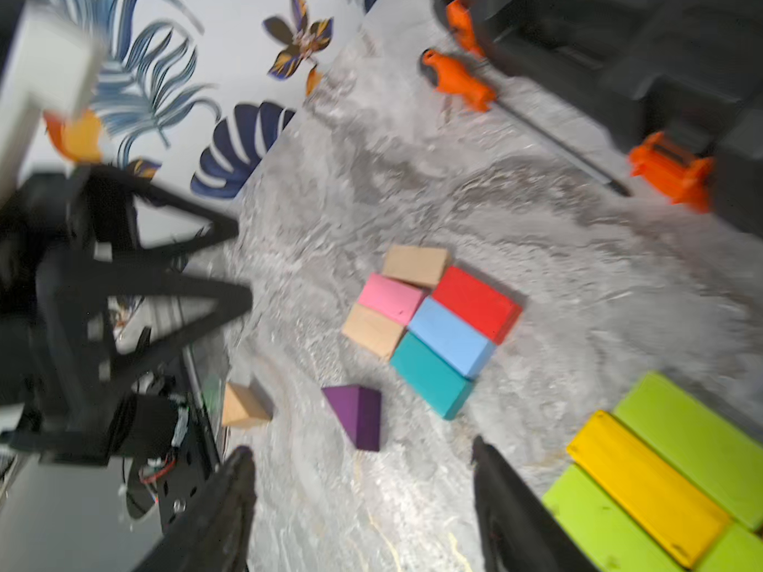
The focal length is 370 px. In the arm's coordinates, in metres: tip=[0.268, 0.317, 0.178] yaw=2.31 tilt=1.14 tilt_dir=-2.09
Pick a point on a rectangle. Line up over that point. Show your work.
Rectangle: pixel (685, 522)
Going straight down, the gripper lands at: (533, 496)
Error right in the image ≈ 0.066 m
Error up in the image ≈ -0.010 m
Image right, in the arm's axes = (cos(yaw), sin(yaw)) = (cos(2.31), sin(2.31)) = (-0.674, 0.739)
Image up, in the arm's axes = (-sin(yaw), cos(yaw)) = (-0.739, -0.674)
Move = error right × image right + error up × image up = 0.066 × (-0.674, 0.739) + (-0.010) × (-0.739, -0.674) = (-0.037, 0.056) m
Goal = tip + move = (0.268, 0.317) + (-0.037, 0.056) = (0.231, 0.373) m
Distance to move = √((-0.037)² + 0.056²) = 0.067 m
Lined up to begin with (within 0.02 m)? 0.067 ≥ 0.02, so no
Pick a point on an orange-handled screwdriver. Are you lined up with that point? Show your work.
Orange-handled screwdriver: pixel (443, 68)
Going straight down, the gripper lands at: (533, 496)
Error right in the image ≈ 0.001 m
Error up in the image ≈ 0.338 m
Image right, in the arm's axes = (cos(yaw), sin(yaw)) = (cos(2.31), sin(2.31)) = (-0.674, 0.739)
Image up, in the arm's axes = (-sin(yaw), cos(yaw)) = (-0.739, -0.674)
Move = error right × image right + error up × image up = 0.001 × (-0.674, 0.739) + 0.338 × (-0.739, -0.674) = (-0.250, -0.227) m
Goal = tip + move = (0.268, 0.317) + (-0.250, -0.227) = (0.018, 0.090) m
Distance to move = √((-0.250)² + (-0.227)²) = 0.338 m
Lined up (within 0.02 m)? 0.338 ≥ 0.02, so no
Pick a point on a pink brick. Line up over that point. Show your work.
Pink brick: pixel (387, 296)
Going straight down, the gripper lands at: (533, 496)
Error right in the image ≈ -0.084 m
Error up in the image ≈ 0.136 m
Image right, in the arm's axes = (cos(yaw), sin(yaw)) = (cos(2.31), sin(2.31)) = (-0.674, 0.739)
Image up, in the arm's axes = (-sin(yaw), cos(yaw)) = (-0.739, -0.674)
Move = error right × image right + error up × image up = -0.084 × (-0.674, 0.739) + 0.136 × (-0.739, -0.674) = (-0.044, -0.154) m
Goal = tip + move = (0.268, 0.317) + (-0.044, -0.154) = (0.224, 0.163) m
Distance to move = √((-0.044)² + (-0.154)²) = 0.160 m
Lined up to begin with (within 0.02 m)? 0.160 ≥ 0.02, so no
